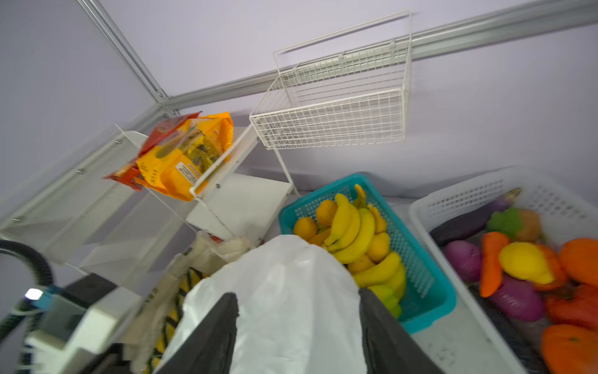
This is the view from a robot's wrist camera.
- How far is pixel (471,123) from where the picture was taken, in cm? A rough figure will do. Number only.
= 43
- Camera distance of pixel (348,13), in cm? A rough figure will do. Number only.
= 37
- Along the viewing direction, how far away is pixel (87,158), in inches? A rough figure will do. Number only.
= 22
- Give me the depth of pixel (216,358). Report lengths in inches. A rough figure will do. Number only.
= 3
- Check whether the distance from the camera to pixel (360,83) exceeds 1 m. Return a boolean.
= false
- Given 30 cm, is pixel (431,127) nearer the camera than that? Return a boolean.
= false
